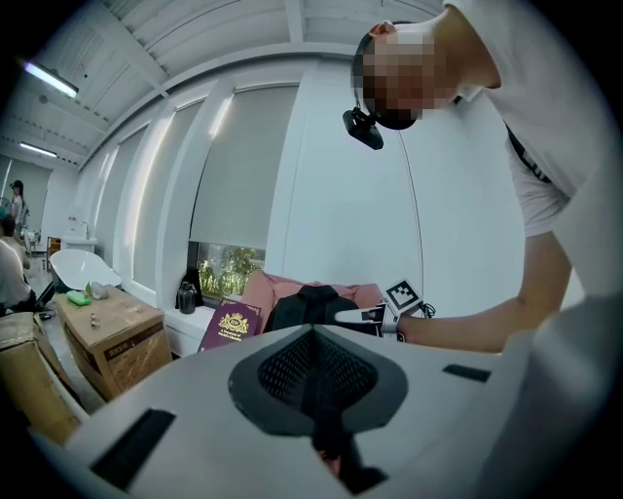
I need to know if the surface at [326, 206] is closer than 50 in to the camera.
yes
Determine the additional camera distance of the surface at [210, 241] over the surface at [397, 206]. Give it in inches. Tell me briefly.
11.3 in farther.
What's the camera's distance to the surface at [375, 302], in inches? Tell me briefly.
Approximately 25.6 in.
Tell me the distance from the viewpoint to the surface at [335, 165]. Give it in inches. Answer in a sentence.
The surface at [335, 165] sits about 30.1 in away.
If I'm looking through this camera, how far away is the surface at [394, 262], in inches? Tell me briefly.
28.9 in or so.
